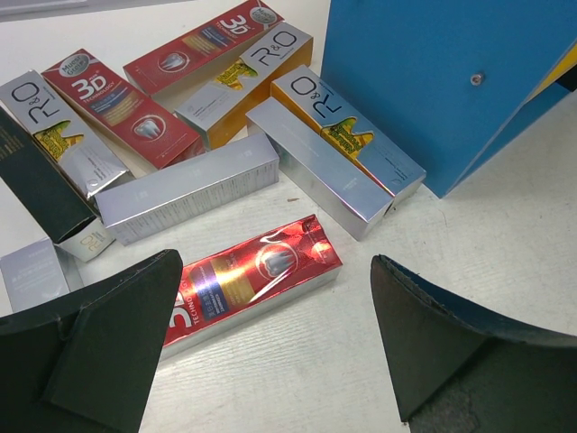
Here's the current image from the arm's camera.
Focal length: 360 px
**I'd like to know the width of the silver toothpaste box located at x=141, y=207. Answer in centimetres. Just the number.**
5.2

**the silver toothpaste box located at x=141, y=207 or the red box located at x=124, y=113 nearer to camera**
silver toothpaste box

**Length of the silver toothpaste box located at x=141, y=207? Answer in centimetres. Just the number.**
16.6

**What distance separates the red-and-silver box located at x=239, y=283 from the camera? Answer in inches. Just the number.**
11.3

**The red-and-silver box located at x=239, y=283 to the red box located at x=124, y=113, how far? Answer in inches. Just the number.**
8.7

